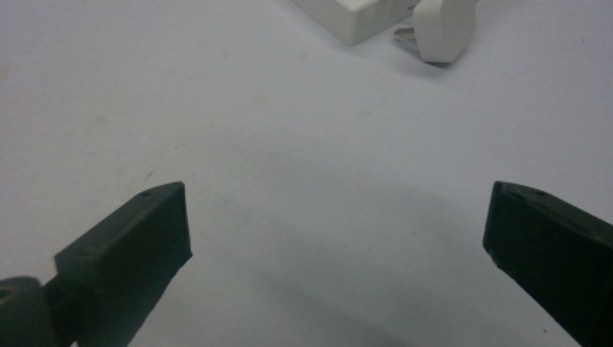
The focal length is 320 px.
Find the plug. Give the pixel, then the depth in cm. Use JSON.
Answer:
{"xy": [443, 22], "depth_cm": 16.2}

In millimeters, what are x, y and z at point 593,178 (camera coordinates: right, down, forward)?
(134, 3, 146)

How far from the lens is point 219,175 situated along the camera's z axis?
0.503 feet

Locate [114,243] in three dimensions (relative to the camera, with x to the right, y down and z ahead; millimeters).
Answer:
(-38, 14, 62)

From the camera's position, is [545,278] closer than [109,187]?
Yes

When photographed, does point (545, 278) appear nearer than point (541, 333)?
Yes

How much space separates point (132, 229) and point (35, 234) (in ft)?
0.371

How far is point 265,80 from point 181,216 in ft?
0.396

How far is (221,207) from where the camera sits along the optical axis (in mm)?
145

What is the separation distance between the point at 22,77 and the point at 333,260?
22.0 centimetres

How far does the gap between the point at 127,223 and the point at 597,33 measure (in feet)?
0.897

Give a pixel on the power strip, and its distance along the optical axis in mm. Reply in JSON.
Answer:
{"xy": [354, 16], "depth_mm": 181}

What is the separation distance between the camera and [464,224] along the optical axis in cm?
13.7

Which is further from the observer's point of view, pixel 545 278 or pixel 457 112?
pixel 457 112

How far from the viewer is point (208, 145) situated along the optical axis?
16.3 cm

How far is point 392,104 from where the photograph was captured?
0.173m

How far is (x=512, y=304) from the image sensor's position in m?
0.120

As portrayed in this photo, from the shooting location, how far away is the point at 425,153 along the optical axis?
0.511 ft

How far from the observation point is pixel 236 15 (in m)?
0.219
